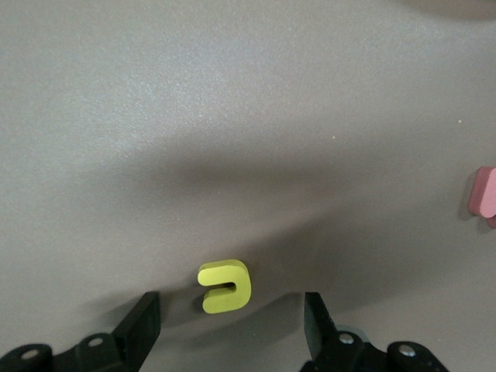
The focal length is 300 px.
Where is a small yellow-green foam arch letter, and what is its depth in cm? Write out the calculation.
Location: (225, 286)
Endpoints: (220, 260), (229, 311)
Size in the image = √((229 - 220)² + (311 - 260)²) = 52 px
True size ≈ 2.5 cm
Depth = focal length · true size / size in the image = 300 · 2.5 / 52 = 14.4 cm
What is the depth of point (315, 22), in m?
0.133
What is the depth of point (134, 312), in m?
0.132
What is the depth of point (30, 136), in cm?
13.0
